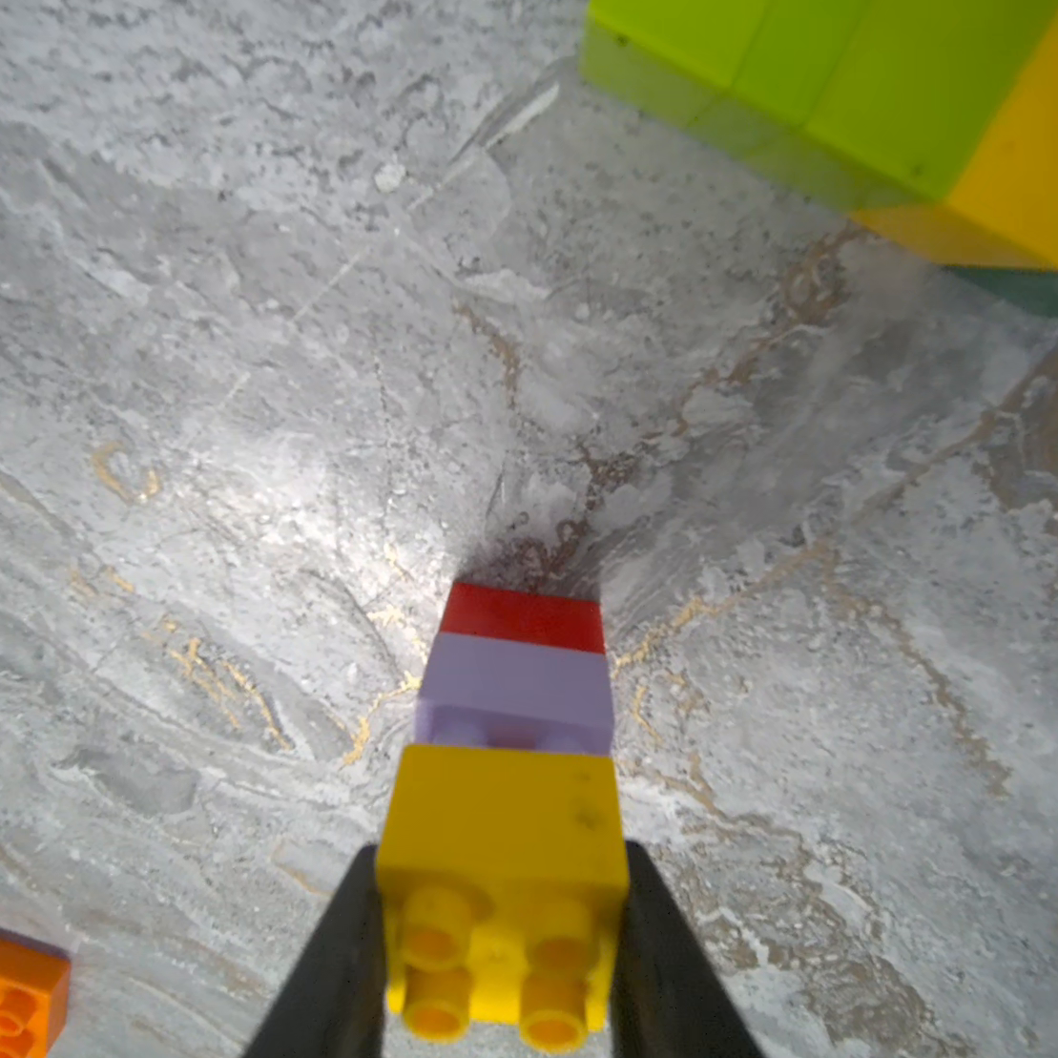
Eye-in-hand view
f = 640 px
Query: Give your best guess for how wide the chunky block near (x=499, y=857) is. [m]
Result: Approximately 0.030 metres
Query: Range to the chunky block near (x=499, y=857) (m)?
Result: Approximately 0.080 metres
